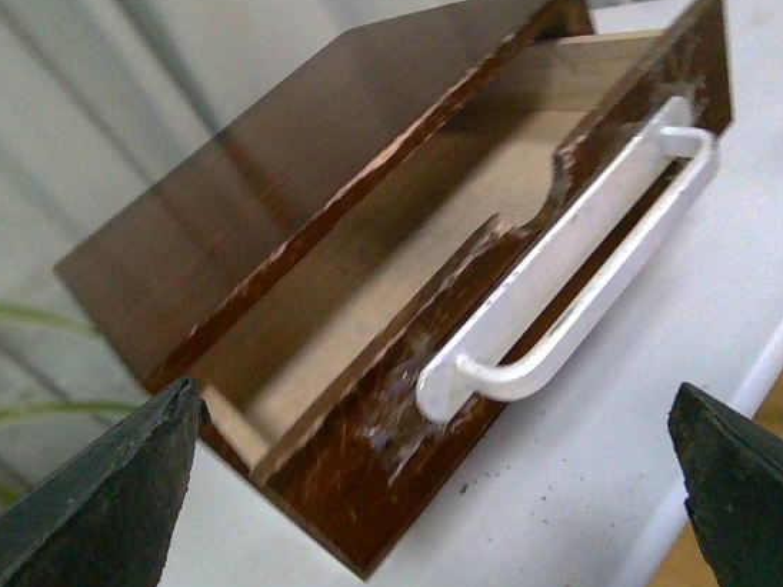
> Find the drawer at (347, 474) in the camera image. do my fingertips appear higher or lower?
higher
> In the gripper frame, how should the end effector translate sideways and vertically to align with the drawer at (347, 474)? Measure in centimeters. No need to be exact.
2 to the left; 9 down
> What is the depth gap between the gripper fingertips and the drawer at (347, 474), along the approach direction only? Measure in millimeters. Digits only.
73
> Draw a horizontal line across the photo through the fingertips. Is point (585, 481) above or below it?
below
